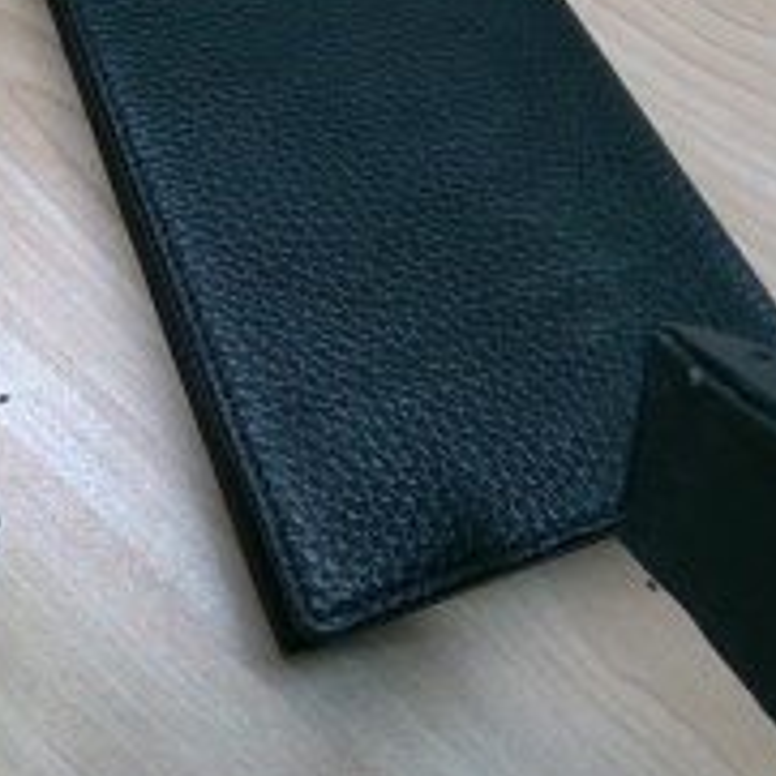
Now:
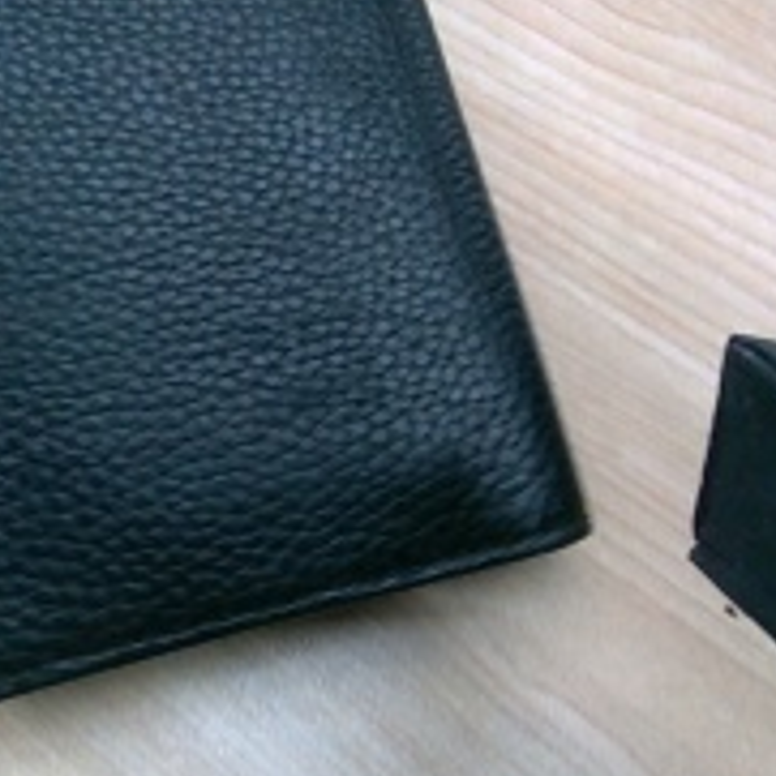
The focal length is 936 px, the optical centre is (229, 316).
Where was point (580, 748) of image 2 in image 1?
[667, 739]
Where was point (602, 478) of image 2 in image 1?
hidden
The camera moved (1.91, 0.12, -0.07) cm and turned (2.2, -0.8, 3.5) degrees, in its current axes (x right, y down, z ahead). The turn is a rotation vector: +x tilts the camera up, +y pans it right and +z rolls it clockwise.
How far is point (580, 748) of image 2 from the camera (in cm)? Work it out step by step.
Same point in image 1: (667, 739)
Lens distortion: small
Corrected for the turn = (667, 739) rotated by (-2.2, 0.8, -3.5) degrees = (718, 757)
Parallax in x = 718 - 580 = 138 px
Pixels from centre = 718 - 229 = 489 px
Depth = (focal length * move right - pixels from centre * move ahead) / parallax = (936 * 1.91 - 489 * (-0.07)) / 138 = (1787.76 - (-34.23)) / 138 = 1821.99 / 138 = 13.2 cm
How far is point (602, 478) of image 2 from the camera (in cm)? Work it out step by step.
Same point in image 1: hidden, so can't triangulate
Depth by eye ~ 15.3 cm
